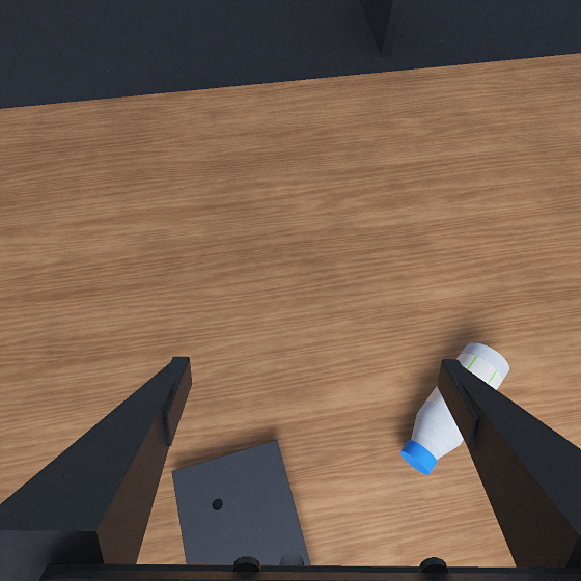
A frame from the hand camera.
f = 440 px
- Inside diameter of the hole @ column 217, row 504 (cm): 1.0
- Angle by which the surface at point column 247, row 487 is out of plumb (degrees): 90
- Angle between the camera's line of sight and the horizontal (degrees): 63
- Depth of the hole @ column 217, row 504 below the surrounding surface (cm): 0.9
